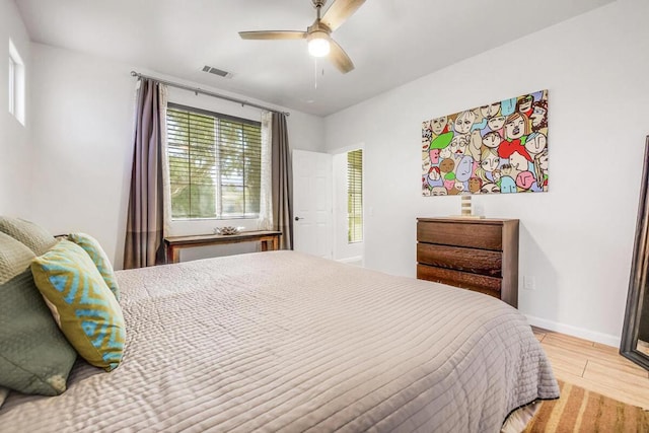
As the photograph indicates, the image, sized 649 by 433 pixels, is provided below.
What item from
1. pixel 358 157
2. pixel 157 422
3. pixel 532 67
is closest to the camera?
pixel 157 422

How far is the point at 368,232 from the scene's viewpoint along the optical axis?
4.31 metres

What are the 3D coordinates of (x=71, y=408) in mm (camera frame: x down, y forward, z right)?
(409, 607, -540)

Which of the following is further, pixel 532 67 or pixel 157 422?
pixel 532 67

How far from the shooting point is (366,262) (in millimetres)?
4328

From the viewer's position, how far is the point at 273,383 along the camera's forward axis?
696mm

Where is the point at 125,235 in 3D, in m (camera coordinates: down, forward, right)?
(0.22, 3.22, -2.26)

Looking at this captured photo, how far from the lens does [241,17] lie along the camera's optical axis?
7.79 ft

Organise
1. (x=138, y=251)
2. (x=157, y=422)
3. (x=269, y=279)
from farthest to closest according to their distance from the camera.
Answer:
(x=138, y=251) > (x=269, y=279) > (x=157, y=422)

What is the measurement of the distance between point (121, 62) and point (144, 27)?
92cm

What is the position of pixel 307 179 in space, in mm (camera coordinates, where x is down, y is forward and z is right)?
(-604, 4707, -277)

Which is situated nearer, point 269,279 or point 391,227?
point 269,279

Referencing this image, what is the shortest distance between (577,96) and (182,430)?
3.35 metres

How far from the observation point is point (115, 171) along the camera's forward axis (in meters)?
3.19

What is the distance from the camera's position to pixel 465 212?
2863 mm

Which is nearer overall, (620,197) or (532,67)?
(620,197)

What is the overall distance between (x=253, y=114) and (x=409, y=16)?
2556 mm

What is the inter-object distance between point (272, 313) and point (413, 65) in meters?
3.17

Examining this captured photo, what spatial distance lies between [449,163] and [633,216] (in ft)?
5.03

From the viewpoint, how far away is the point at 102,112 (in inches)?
123

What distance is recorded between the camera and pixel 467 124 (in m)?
3.07

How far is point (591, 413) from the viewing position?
4.91ft

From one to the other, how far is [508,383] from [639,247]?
73.1 inches
